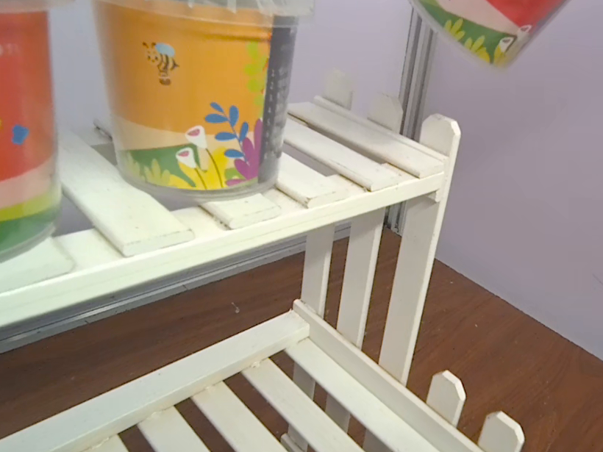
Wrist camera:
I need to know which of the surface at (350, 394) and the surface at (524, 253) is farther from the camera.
The surface at (524, 253), it's more distant.

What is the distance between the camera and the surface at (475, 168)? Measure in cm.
I'd estimate 67.3 centimetres.

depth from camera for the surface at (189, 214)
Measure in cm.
That's 16.7 centimetres.

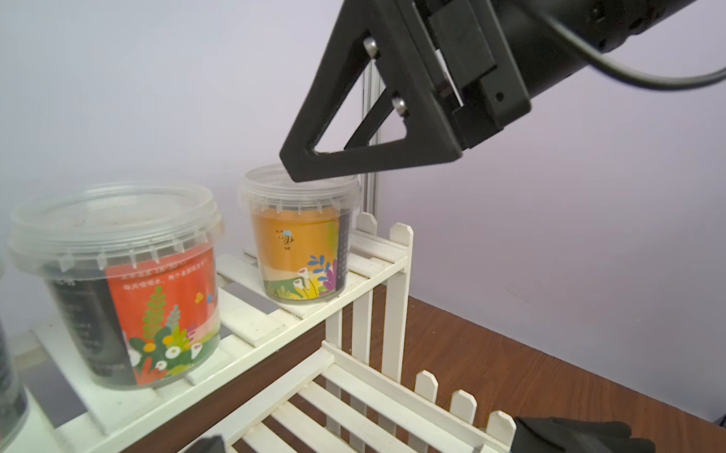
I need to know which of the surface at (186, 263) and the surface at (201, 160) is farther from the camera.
The surface at (201, 160), it's more distant.

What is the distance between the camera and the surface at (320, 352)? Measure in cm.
I'd estimate 36.7 centimetres.

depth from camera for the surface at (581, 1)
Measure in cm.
That's 13.6 centimetres.

